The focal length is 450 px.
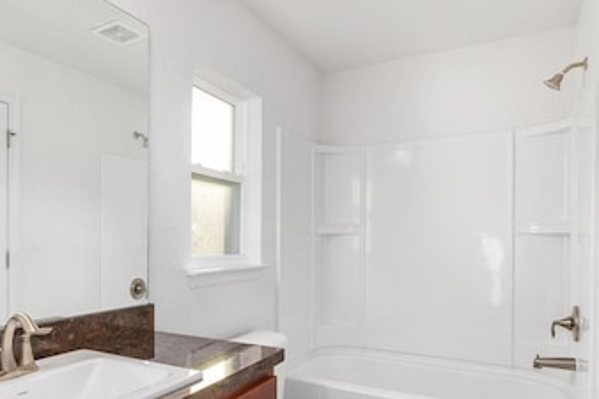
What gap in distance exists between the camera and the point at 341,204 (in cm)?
334

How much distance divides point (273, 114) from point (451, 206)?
4.29 ft

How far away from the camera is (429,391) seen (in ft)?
9.71

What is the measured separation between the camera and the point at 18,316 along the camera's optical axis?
3.48 feet

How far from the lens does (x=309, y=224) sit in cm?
314

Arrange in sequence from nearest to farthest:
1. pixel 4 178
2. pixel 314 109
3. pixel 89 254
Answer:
pixel 4 178 < pixel 89 254 < pixel 314 109

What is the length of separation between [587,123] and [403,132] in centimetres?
120

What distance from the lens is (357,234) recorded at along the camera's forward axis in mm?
3299

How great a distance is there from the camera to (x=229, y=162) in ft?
8.27

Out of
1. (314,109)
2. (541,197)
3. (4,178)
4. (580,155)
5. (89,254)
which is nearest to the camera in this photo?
(4,178)

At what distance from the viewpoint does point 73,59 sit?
4.77 feet

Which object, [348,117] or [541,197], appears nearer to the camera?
[541,197]

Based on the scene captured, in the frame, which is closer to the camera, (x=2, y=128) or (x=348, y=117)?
(x=2, y=128)

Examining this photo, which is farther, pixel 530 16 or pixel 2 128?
pixel 530 16

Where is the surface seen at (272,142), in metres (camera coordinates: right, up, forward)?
(-0.18, 0.32, 2.67)

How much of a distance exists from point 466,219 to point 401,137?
703 mm

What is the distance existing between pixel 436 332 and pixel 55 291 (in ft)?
8.08

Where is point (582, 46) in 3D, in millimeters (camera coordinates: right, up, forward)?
(1418, 759, 2593)

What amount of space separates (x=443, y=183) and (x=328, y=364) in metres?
1.44

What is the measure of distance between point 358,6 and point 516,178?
1380mm

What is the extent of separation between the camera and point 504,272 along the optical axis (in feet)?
9.57

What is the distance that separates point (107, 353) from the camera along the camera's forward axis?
4.19 feet

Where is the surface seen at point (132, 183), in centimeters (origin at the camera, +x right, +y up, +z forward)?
(-61, 5, 160)
